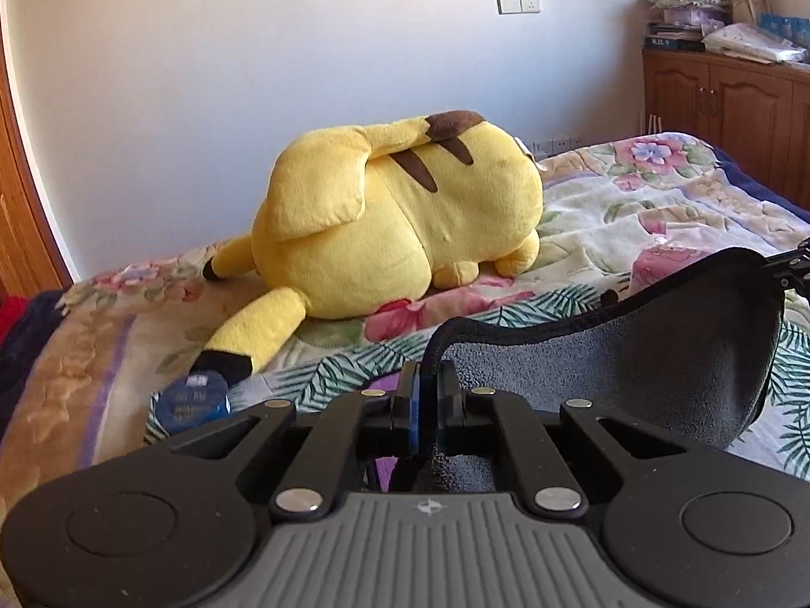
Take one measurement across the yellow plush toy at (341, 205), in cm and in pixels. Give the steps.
Physical span: about 21.8 cm
Endpoints: (313, 131), (380, 307)
Span in pixels = sqrt((380 - 313)^2 + (307 - 131)^2) = 188 px
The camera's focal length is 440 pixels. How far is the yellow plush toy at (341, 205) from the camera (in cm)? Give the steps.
Depth = focal length * physical span / span in pixels = 440 * 21.8 / 188 = 51.0 cm
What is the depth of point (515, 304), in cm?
46.5
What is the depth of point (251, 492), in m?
0.066
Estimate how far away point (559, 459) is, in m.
0.071
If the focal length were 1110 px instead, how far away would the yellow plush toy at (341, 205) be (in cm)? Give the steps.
Depth = focal length * physical span / span in pixels = 1110 * 21.8 / 188 = 128.7 cm
